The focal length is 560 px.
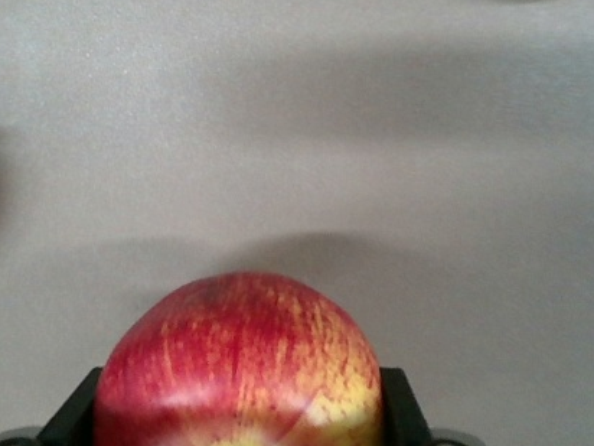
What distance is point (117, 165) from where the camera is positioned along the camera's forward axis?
0.633 ft

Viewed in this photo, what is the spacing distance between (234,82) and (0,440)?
122mm

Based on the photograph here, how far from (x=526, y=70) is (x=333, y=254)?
0.294ft

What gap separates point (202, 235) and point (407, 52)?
3.70 inches

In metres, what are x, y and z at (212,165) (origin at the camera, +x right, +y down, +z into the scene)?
(-0.029, -0.020, 0.192)

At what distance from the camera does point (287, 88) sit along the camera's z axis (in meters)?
0.18

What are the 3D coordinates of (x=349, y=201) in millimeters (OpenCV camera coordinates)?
(18, -8, 195)

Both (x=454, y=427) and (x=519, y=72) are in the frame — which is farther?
(x=454, y=427)

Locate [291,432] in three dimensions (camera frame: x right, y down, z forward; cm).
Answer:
(-0.1, 4.3, 11.8)

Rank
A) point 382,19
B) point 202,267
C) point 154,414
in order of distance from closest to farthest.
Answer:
point 154,414, point 382,19, point 202,267

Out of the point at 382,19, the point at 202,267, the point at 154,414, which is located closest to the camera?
the point at 154,414

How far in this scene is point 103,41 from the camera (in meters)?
0.18

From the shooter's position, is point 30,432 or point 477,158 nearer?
point 30,432

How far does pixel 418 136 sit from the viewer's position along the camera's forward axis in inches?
7.45

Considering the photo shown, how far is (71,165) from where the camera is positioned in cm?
19.3

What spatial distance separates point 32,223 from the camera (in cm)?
19.9

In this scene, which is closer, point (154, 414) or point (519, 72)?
point (154, 414)

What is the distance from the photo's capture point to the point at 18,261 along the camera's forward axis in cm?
20.2

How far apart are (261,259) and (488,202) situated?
0.267 feet

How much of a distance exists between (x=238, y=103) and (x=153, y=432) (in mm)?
109

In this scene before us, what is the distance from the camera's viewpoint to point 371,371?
0.13 metres

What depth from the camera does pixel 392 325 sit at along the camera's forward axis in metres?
0.21

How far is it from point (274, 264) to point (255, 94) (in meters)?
0.06
